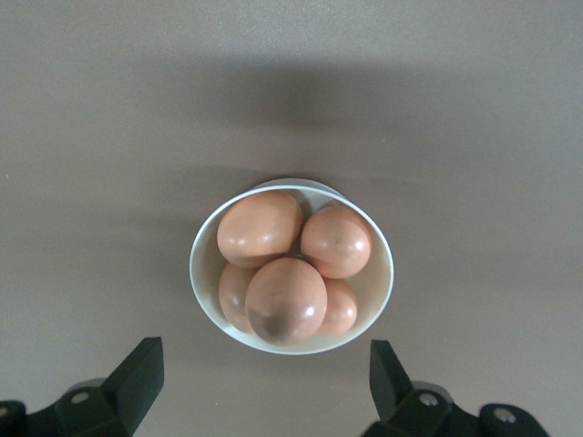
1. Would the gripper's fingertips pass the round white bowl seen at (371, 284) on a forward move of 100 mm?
yep
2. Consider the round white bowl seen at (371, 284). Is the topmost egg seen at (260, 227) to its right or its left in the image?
left
